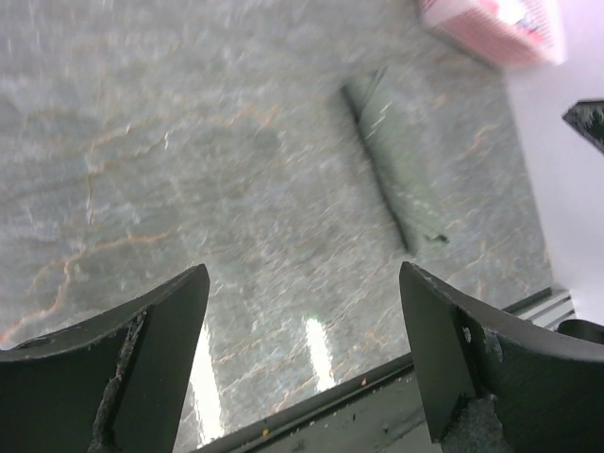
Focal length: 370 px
Say how far the point at (x=307, y=128) is from the point at (x=298, y=17). Answer in cm. Return JSON.
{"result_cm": 15.3}
Which is the far one, the point at (x=456, y=357) or the point at (x=298, y=17)? Return JSON.
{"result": "point at (x=298, y=17)"}
Please report the distance between the lens and the point at (x=231, y=438). Answer in cm. Return JSON.
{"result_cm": 32.4}
Would the point at (x=144, y=368) be more than 3.7 cm from the camera in this shot? Return JSON.
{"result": true}
